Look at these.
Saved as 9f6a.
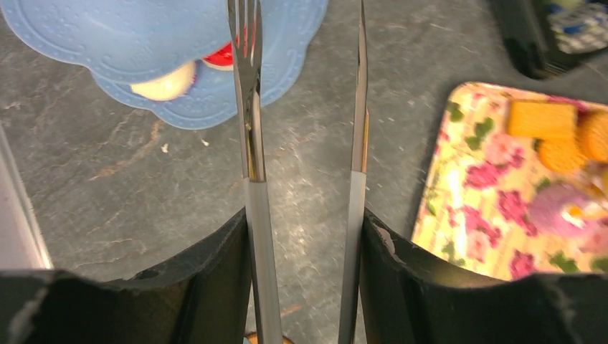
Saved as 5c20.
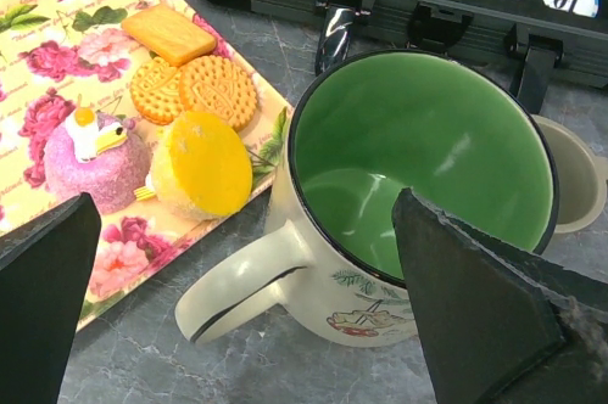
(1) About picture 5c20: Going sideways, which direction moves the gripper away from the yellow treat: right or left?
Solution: right
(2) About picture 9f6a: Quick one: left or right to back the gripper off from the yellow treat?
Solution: left
